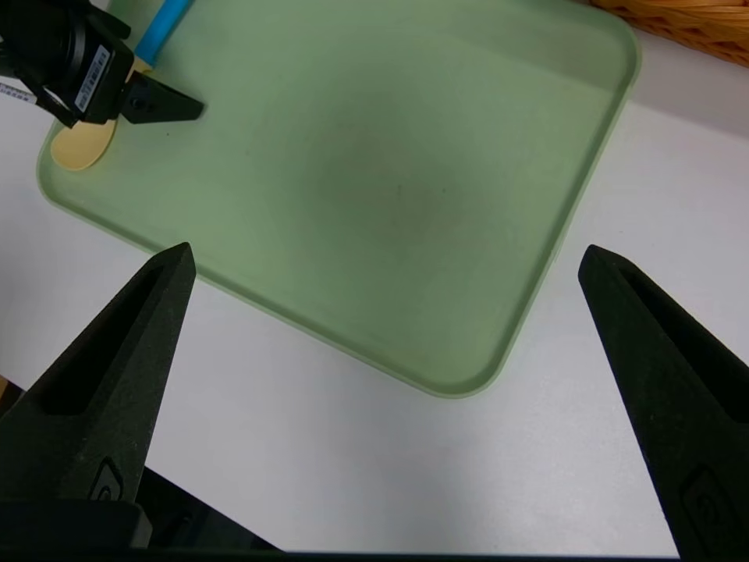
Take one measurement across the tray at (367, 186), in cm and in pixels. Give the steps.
True size ≈ 32.2 cm
Edge pixels: (170, 40), (565, 225)
Apparent size = √((565 - 170)² + (225 - 40)²) = 436 px
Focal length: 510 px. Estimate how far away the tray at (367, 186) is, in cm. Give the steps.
Distance = focal length · true size / apparent size = 510 · 32.2 / 436 = 37.7 cm
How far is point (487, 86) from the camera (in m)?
0.340
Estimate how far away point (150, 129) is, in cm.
38.8
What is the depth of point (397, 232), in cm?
34.3
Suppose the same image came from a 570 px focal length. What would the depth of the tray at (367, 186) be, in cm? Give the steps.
Distance = focal length · true size / apparent size = 570 · 32.2 / 436 = 42.1 cm
